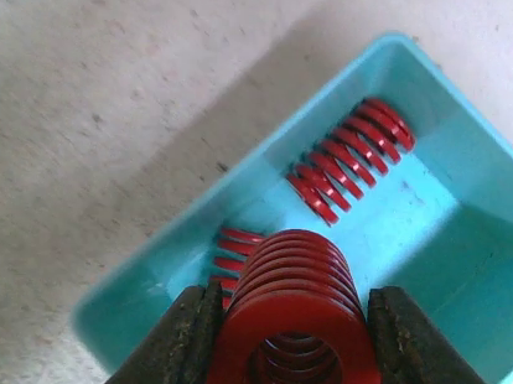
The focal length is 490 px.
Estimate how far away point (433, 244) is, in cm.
21.9
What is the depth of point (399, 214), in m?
0.221
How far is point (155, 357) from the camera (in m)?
0.065
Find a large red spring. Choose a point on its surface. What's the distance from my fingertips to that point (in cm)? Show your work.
Where the fingertips would meet: pixel (300, 314), depth ≈ 9.5 cm
Large red spring: pixel (293, 370), depth ≈ 9.0 cm
Forward = object depth - fingertip depth = 9.0 - 9.5 = -0.5 cm
Right of the fingertips ≈ -0.1 cm
Down from the fingertips ≈ 0.9 cm
Total distance = √(forward² + right² + down²) = √((-0.5)² + (-0.1)² + 0.9²) = 1.0 cm
